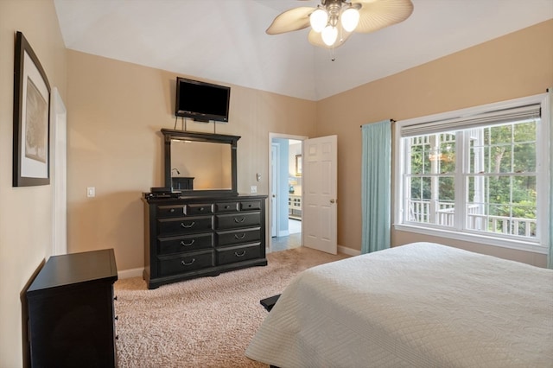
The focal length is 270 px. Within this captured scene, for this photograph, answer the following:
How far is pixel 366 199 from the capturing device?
13.8 feet

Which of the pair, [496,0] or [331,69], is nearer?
[496,0]

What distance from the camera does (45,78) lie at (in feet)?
6.07

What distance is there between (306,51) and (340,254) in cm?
342

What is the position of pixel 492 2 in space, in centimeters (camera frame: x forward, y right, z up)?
(275, 220, 185)

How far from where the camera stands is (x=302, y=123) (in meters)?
5.10

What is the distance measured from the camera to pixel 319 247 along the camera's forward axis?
4.83m

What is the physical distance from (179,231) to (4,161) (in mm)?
2298

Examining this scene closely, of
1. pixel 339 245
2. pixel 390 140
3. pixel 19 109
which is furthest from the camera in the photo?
pixel 339 245

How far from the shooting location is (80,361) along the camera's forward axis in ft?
4.49

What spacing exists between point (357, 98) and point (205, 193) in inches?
113

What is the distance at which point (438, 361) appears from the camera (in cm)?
97

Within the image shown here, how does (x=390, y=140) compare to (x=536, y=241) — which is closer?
(x=536, y=241)

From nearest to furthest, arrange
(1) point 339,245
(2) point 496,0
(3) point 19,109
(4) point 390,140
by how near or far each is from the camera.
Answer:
(3) point 19,109 < (2) point 496,0 < (4) point 390,140 < (1) point 339,245

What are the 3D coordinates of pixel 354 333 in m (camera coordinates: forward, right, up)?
(1.25, 0.36, -0.70)

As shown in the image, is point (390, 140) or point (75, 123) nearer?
point (75, 123)

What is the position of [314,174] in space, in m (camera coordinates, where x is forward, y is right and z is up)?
(4.88, 0.68, 0.16)

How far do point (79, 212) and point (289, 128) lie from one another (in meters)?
3.37

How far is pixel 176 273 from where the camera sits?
10.7ft

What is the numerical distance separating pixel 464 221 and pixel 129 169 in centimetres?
426

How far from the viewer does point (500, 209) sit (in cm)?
309

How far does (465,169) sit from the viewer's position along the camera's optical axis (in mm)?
3334

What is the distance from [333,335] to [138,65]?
378cm
